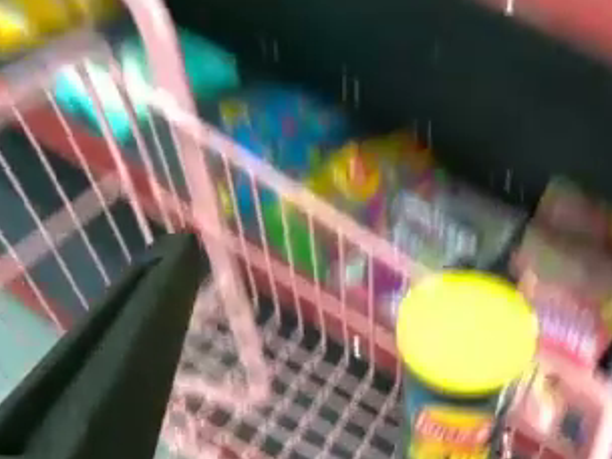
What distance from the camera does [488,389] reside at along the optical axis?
0.308 meters

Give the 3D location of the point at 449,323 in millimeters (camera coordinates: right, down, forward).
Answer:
(76, 50, 335)

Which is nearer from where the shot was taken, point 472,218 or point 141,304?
point 141,304

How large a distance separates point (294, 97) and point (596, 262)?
0.461m

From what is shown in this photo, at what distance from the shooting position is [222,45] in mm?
996

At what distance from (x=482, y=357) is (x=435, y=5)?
1.796 feet

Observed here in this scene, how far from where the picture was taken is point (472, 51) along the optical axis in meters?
0.758

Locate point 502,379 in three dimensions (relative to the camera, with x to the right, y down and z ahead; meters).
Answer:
(0.098, 0.075, 0.309)

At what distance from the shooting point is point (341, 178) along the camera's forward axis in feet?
2.705

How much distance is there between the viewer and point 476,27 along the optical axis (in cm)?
74.1

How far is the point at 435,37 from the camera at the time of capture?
0.778 meters

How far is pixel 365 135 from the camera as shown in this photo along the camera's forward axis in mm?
894

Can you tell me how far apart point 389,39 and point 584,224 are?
33.3cm

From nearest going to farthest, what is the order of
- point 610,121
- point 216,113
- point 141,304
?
point 141,304
point 610,121
point 216,113

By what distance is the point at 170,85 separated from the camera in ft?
1.706

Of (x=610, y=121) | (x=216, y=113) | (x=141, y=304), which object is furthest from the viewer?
(x=216, y=113)

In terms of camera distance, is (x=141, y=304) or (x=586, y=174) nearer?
(x=141, y=304)

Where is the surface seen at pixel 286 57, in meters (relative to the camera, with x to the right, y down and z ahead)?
(-0.021, -0.234, 0.935)

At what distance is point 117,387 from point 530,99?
2.392 feet

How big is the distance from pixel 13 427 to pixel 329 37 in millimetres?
834

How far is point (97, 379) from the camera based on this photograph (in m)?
0.093

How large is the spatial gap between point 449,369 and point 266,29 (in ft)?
2.348

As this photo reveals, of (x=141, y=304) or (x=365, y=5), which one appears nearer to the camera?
(x=141, y=304)
